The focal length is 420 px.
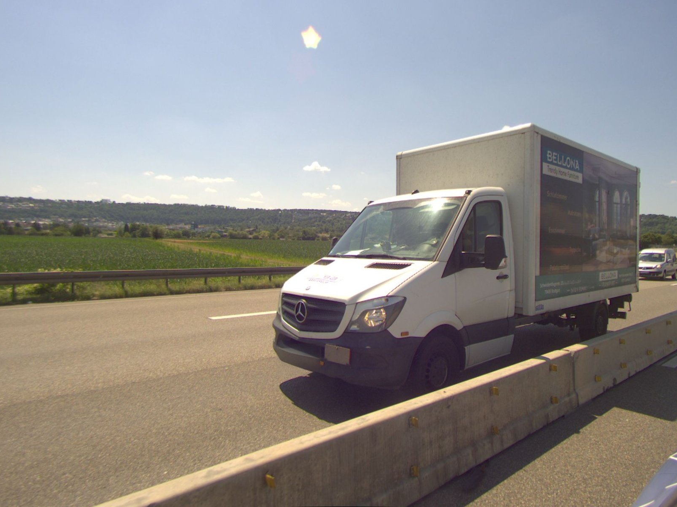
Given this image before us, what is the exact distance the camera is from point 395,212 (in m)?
5.60

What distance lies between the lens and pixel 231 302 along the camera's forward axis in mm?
11555

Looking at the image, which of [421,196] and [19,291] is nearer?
[421,196]

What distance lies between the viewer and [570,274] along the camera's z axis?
18.4 ft

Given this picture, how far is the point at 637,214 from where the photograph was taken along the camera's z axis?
7392 mm

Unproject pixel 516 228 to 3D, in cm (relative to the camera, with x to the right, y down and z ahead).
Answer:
(214, -29, 501)

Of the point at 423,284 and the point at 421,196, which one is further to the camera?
the point at 421,196

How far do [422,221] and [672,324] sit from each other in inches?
160

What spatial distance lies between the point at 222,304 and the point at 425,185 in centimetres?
678

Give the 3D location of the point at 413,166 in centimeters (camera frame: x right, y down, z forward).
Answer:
(122, -136, 679)

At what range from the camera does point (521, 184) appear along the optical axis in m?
5.32

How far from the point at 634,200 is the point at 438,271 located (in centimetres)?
536

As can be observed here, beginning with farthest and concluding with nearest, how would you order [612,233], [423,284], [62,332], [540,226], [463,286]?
[62,332]
[612,233]
[540,226]
[463,286]
[423,284]

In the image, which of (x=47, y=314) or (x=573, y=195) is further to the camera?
(x=47, y=314)

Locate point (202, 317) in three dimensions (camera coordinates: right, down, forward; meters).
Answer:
(-2.94, 1.33, 9.22)

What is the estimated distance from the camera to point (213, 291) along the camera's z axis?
14.2 metres

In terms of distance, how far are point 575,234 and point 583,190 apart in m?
0.65

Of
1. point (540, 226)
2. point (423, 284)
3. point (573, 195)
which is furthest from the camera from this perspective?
point (573, 195)

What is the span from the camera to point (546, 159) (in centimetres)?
511

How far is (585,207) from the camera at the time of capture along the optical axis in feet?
19.3

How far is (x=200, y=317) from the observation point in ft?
30.2

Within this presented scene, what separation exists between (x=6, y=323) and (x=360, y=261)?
753cm

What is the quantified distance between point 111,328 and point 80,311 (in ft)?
8.48
